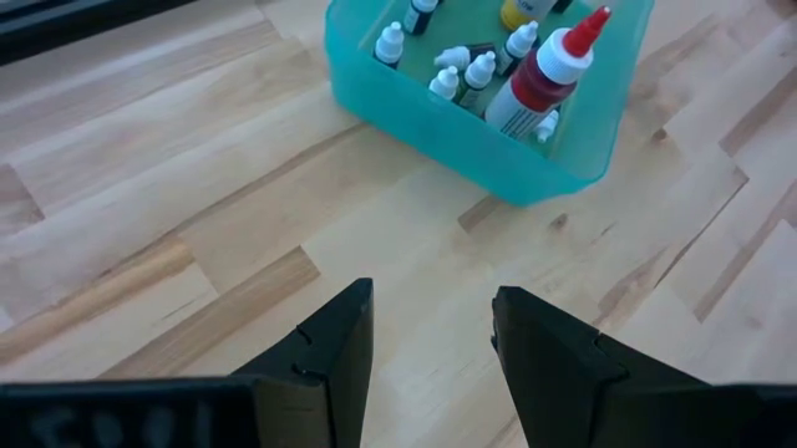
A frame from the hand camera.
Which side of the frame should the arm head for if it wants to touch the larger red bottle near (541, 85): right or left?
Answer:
right
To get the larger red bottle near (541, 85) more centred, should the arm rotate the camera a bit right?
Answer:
yes
